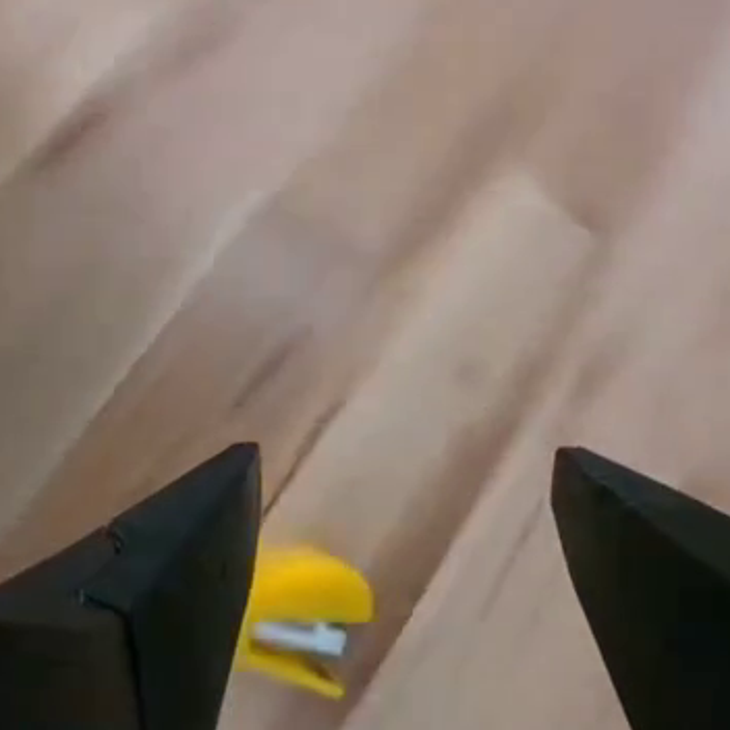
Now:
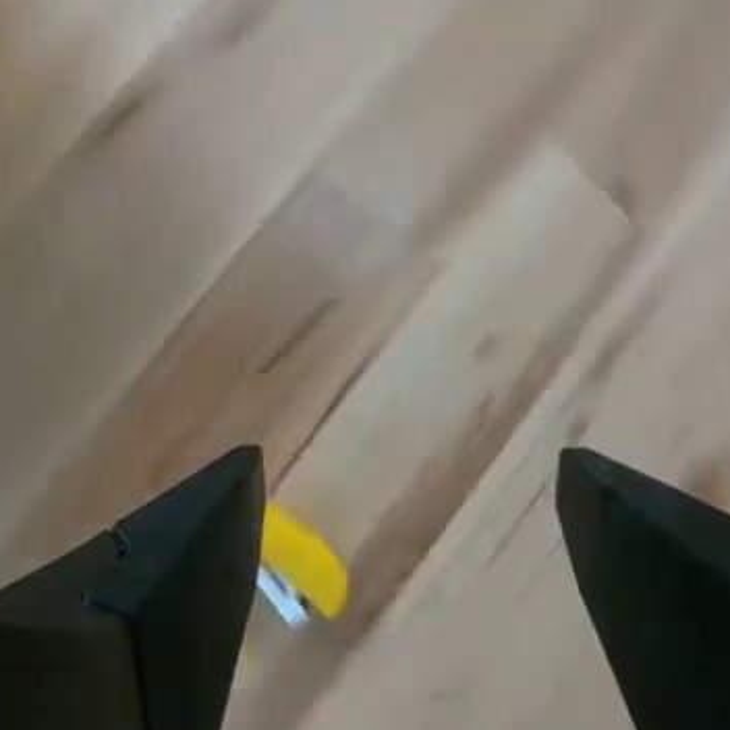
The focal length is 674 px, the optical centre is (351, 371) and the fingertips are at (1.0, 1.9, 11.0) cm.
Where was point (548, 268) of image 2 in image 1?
[526, 289]
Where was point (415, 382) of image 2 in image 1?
[400, 405]
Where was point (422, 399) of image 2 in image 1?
[407, 423]
